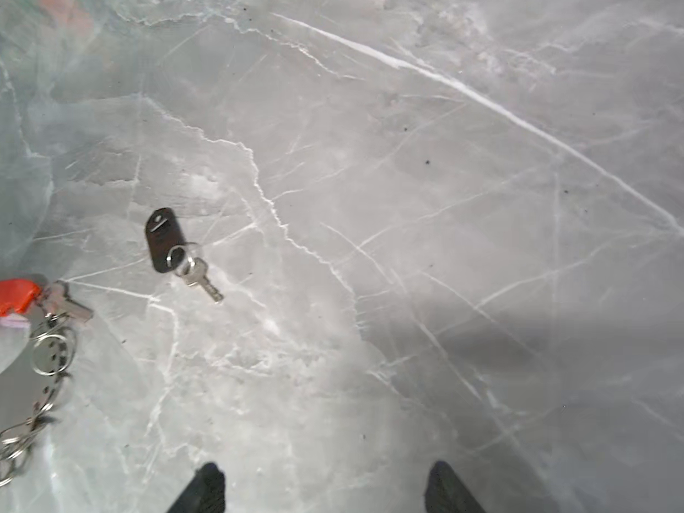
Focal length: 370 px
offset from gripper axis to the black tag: Left by 10.0 cm, up by 0.3 cm
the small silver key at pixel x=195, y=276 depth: 21.4 cm
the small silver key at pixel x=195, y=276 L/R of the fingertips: Left
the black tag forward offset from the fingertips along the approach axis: 16.4 cm
